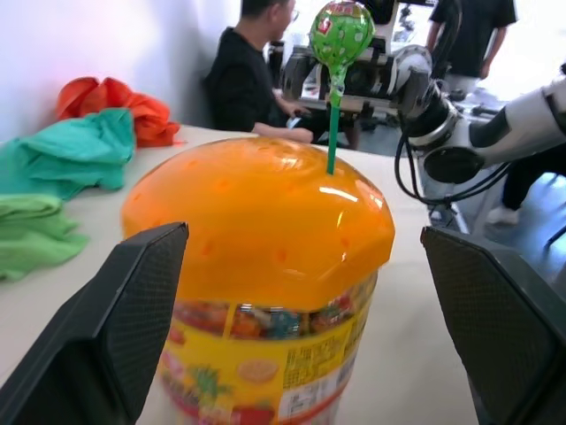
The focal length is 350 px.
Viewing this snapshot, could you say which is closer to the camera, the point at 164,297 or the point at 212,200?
the point at 164,297

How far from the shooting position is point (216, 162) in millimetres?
165

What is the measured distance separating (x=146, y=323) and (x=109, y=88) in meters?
0.74

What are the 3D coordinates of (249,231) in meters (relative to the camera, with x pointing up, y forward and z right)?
(-0.007, 0.139, -0.013)

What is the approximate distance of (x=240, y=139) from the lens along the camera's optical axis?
0.20 m

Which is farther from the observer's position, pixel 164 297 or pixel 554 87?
pixel 554 87

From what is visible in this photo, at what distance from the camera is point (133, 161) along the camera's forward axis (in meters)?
0.69

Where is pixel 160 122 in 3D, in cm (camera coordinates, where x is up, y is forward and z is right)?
(19.3, 74.7, -26.0)

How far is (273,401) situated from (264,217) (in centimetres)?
9.6

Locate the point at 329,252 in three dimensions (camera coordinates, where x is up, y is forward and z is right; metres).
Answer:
(-0.016, 0.142, 0.019)

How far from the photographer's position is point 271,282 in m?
0.14

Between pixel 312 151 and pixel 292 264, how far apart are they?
77 millimetres

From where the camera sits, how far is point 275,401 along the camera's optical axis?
171 mm

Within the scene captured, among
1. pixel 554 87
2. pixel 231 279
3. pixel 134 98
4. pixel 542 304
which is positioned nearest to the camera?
pixel 542 304

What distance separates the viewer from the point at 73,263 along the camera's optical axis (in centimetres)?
41.4

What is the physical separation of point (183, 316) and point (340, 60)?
13.3cm

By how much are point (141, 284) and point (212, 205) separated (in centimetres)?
7.6

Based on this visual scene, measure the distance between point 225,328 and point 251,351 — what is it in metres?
0.02

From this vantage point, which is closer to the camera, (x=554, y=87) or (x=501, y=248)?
(x=501, y=248)

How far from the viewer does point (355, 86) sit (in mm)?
286

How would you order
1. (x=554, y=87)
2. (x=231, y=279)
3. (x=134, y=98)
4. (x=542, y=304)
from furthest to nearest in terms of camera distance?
(x=134, y=98) → (x=554, y=87) → (x=231, y=279) → (x=542, y=304)

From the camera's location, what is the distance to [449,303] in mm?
87

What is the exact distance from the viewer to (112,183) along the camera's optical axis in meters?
0.58
